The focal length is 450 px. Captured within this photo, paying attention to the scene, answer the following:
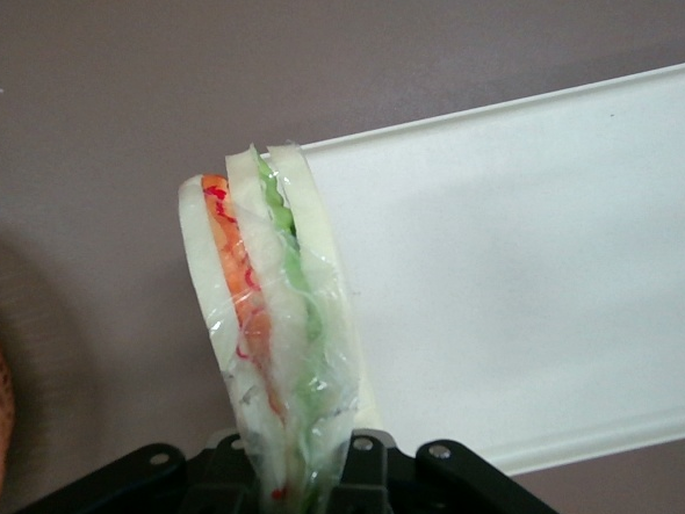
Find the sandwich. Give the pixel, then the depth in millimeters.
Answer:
(271, 330), 127 millimeters

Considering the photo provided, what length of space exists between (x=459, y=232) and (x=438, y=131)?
7.3 centimetres

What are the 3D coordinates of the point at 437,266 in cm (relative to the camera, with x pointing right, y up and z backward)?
(6.8, -0.7, -32.4)

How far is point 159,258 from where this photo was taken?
0.322 meters

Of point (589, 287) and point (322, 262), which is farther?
point (589, 287)

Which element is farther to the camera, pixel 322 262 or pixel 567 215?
pixel 567 215

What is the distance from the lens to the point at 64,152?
316 mm

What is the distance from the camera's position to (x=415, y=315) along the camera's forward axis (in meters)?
0.326

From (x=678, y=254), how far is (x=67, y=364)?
1.488 feet

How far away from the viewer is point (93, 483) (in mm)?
100

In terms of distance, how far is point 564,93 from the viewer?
32.0 centimetres

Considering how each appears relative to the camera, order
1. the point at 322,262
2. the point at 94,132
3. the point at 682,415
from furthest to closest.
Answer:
1. the point at 682,415
2. the point at 94,132
3. the point at 322,262

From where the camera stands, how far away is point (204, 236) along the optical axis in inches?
5.76

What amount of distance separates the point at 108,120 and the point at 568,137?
325 mm

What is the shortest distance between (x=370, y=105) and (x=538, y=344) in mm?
212

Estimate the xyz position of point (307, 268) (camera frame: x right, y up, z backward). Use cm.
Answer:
(-1.1, -0.4, -14.2)

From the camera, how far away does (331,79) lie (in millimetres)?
317

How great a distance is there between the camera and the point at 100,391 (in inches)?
12.82
